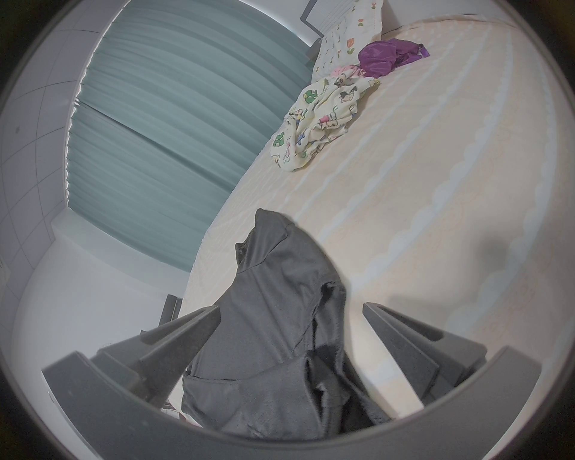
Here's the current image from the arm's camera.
### I need to know: is the point at (200,125) over 53 centimeters from the camera?
yes

### I need to know: is the point at (201,192) over 200 centimeters from the camera?
no

### I need to know: is the point at (370,204) over 20 centimeters from the camera?
no

### I need to know: is the point at (302,342) over 7 centimeters from the camera?
yes

### I need to know: is the point at (278,278) over 49 centimeters from the camera?
no

### I need to know: is the point at (325,367) over 22 centimeters from the camera?
no

### Work out how far the point at (189,117) is from the camera's viewpoint. I need it in centimetres. Round it. Tell me briefly.
Along the camera's viewing axis, the point at (189,117) is 108 centimeters out.

